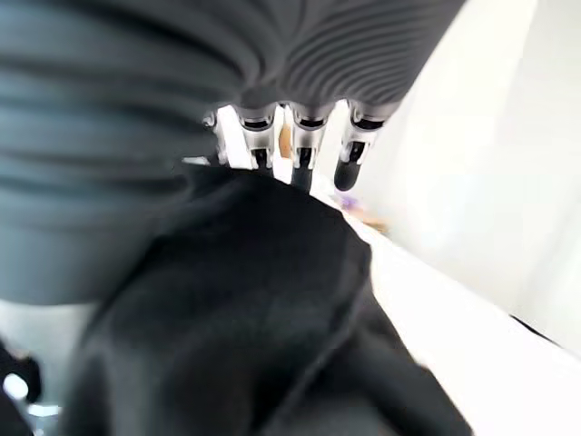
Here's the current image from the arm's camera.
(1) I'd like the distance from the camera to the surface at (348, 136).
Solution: 12.2 centimetres.
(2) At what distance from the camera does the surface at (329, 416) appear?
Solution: 6.4 centimetres.
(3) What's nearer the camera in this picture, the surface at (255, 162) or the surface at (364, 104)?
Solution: The surface at (364, 104).
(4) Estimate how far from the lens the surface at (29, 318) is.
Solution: 6.6 centimetres.
